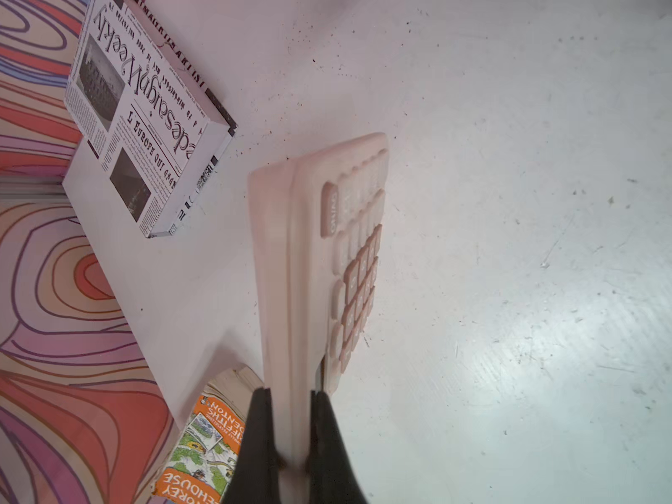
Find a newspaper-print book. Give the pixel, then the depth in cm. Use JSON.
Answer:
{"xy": [144, 122], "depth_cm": 31.7}

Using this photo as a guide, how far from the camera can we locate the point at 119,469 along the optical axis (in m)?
0.398

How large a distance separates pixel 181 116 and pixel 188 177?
0.063m

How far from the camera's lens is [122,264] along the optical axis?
1.450 ft

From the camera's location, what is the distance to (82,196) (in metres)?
0.461

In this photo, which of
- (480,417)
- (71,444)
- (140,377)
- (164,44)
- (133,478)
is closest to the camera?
(480,417)

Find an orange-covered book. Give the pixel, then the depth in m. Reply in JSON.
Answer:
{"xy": [200, 450], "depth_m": 0.329}

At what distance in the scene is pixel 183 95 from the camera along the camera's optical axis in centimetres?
28.5

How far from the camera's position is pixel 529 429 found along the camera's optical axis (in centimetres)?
24.9

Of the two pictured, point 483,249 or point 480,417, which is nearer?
point 483,249

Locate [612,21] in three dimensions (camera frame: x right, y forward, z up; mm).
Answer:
(176, 194, 139)

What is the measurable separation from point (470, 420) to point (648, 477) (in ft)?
0.370

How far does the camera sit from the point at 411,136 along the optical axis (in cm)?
24.9

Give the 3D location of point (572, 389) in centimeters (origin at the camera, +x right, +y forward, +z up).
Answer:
(18.0, 23.4, -9.9)

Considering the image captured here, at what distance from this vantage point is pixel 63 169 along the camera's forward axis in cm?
50.4

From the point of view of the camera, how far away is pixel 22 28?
1.050 ft

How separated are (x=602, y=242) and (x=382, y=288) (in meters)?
0.161

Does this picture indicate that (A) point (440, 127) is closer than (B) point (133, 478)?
Yes

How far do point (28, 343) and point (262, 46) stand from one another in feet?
1.682
